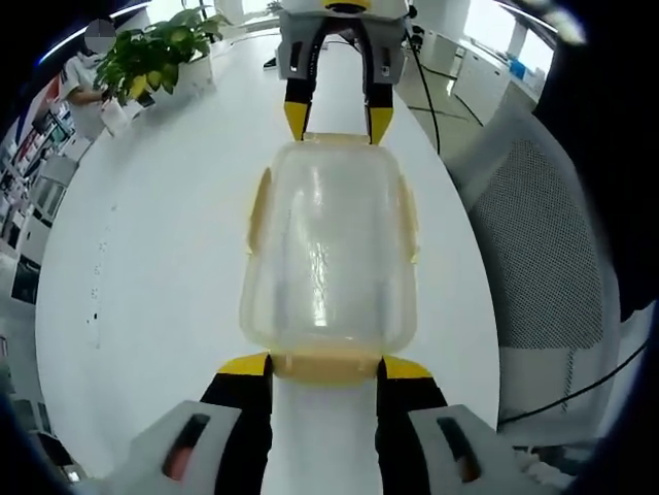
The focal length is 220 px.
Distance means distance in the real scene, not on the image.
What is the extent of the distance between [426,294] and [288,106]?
0.228 meters

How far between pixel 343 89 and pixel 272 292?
0.452 meters

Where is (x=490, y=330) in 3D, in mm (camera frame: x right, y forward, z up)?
(200, 199, -91)

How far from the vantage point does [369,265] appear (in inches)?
7.09

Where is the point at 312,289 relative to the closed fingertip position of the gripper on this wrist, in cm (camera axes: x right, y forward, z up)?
(-0.9, 4.7, 2.4)

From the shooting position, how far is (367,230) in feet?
0.627

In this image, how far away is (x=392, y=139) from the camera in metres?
0.307

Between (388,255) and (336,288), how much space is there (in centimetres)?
5.5

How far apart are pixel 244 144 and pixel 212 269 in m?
0.209

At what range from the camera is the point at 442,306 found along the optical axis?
0.694 feet

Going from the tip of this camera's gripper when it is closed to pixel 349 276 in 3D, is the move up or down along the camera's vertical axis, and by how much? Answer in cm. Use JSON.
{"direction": "up", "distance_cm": 3.3}

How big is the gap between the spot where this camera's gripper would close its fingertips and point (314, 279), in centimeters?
5.9

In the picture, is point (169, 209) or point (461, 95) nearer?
point (169, 209)

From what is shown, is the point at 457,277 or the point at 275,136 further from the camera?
the point at 275,136

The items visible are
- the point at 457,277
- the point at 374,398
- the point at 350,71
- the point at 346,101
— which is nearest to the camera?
the point at 374,398

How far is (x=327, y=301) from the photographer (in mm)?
168

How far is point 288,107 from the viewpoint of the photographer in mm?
151

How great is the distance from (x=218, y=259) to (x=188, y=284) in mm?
49

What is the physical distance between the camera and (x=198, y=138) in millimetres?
321

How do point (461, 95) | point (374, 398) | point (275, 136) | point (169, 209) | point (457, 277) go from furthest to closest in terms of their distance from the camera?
1. point (461, 95)
2. point (275, 136)
3. point (169, 209)
4. point (457, 277)
5. point (374, 398)

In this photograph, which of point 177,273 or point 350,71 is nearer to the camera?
point 177,273

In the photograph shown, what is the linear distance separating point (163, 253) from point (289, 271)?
0.201m

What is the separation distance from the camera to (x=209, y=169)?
285 mm

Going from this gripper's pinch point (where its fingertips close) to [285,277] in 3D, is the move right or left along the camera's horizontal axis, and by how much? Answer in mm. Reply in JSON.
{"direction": "left", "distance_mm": 30}

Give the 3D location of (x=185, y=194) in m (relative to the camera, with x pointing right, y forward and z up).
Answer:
(-0.211, 0.269, 0.092)

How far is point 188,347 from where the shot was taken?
0.635ft

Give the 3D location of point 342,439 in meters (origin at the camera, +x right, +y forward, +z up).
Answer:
(0.016, 0.160, -0.184)
